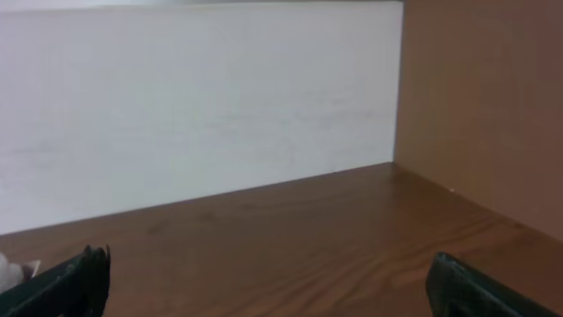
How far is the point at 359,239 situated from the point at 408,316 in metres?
0.147

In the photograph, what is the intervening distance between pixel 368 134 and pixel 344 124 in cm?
7.2

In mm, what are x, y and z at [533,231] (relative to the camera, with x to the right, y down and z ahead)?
(379, 109, 498)

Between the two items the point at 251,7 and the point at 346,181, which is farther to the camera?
the point at 346,181

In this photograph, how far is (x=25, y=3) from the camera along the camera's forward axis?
1.482 ft

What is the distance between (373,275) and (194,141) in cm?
38.1

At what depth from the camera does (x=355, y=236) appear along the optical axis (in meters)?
0.498

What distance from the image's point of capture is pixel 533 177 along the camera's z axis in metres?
0.491

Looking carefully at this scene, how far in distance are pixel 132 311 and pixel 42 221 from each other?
0.314 m

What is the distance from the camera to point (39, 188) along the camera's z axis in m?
0.527

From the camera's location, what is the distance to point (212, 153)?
61.8 centimetres

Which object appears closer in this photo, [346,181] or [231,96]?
[231,96]

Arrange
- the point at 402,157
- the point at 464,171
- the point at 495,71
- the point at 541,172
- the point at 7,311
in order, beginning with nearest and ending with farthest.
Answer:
the point at 7,311 → the point at 541,172 → the point at 495,71 → the point at 464,171 → the point at 402,157

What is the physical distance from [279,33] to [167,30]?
0.199 meters

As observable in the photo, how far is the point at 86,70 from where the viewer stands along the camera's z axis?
1.642 ft

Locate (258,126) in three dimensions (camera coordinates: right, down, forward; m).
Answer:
(-0.045, -0.062, 0.634)

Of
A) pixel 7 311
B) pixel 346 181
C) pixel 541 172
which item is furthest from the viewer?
pixel 346 181

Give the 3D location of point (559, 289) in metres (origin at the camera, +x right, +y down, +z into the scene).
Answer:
(0.322, 0.152, 0.386)

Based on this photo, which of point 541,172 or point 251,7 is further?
point 251,7

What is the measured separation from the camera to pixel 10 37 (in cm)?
45.5

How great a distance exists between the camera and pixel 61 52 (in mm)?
481

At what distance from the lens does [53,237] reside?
0.513 meters

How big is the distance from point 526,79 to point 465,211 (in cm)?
22.3
